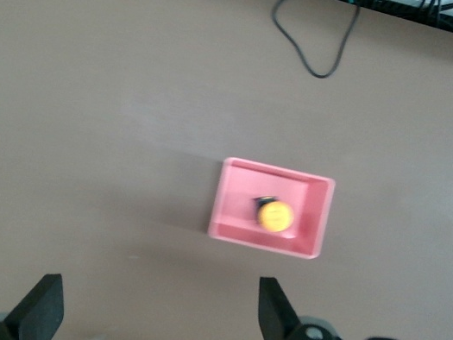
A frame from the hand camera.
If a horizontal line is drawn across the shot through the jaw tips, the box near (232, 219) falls above it.
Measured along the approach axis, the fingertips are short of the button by 0.255m.
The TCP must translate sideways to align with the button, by 0.126m to the right.
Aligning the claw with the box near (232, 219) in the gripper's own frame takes 0.084m to the right and 0.063m down.
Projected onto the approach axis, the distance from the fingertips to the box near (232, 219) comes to 0.333m.
